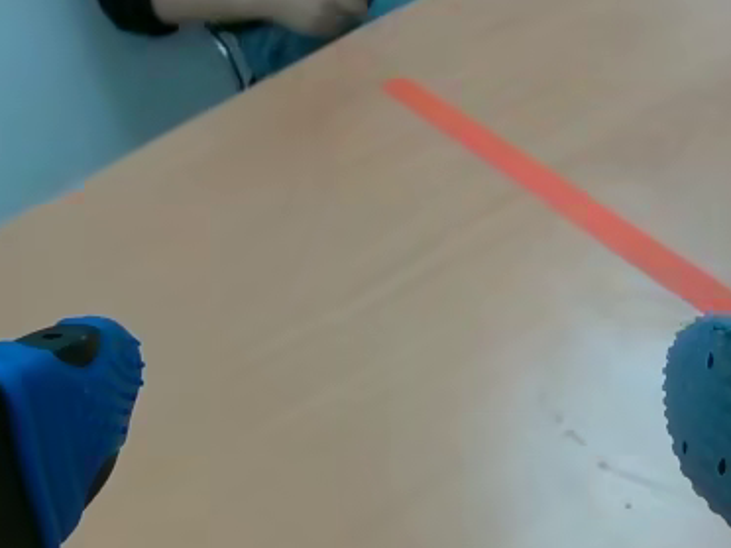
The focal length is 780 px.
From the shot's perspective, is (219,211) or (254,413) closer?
(254,413)

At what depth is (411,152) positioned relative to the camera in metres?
0.49

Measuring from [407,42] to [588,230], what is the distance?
25.2 cm

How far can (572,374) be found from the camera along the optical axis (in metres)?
0.34

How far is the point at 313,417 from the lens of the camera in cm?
36.3

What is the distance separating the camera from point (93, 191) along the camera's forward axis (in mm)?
560

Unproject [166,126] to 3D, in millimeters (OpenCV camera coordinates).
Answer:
(-280, -206, 1085)

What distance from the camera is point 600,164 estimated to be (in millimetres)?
436

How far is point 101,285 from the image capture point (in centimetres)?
47.9

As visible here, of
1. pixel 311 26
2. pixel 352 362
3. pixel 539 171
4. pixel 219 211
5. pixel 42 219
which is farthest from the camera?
pixel 311 26

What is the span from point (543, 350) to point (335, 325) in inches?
4.26

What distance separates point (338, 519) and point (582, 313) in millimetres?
149

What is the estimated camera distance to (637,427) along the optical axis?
0.32m

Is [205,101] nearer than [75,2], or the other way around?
[75,2]

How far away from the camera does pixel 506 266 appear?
40.0cm

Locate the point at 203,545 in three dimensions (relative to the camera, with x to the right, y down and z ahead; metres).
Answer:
(-0.071, 0.119, 0.330)

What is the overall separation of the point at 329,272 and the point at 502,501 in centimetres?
17.2

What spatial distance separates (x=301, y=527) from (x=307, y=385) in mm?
76

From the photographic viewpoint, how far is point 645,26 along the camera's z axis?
0.52m

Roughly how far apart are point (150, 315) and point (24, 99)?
1.980 feet

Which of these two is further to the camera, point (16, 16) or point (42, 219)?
point (16, 16)

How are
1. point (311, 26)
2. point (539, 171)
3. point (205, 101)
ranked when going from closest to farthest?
point (539, 171) → point (311, 26) → point (205, 101)

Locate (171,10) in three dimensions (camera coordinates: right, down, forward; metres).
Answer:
(-0.234, -0.318, 0.941)
